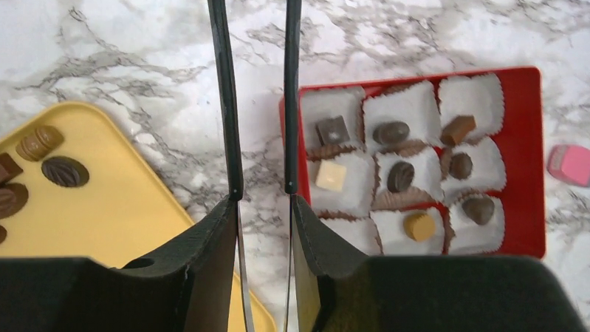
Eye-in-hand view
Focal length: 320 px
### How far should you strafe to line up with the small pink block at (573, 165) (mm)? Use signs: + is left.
-360

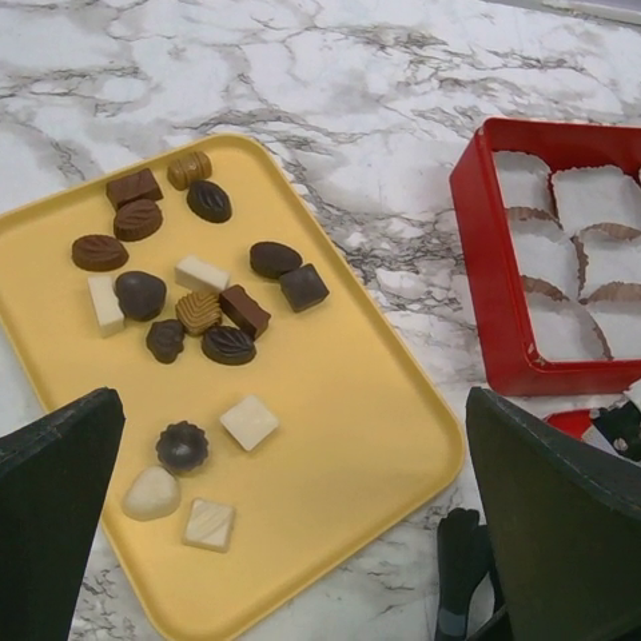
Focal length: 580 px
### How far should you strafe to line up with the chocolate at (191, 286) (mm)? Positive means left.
+79

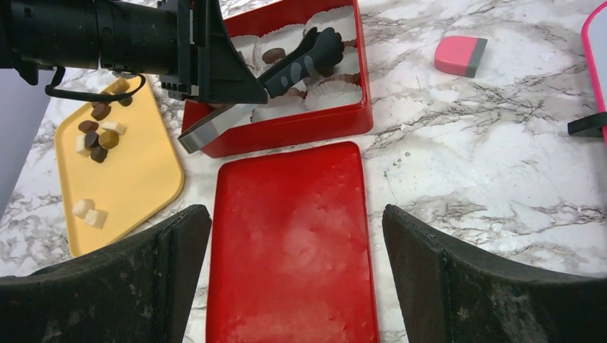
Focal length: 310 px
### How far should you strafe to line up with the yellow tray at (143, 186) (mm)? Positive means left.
+250

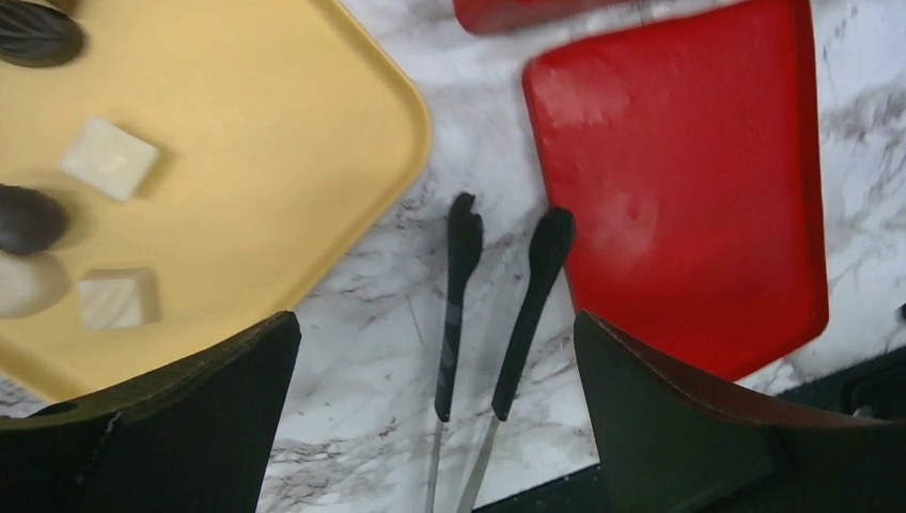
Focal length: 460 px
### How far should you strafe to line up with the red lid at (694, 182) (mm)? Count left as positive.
-163

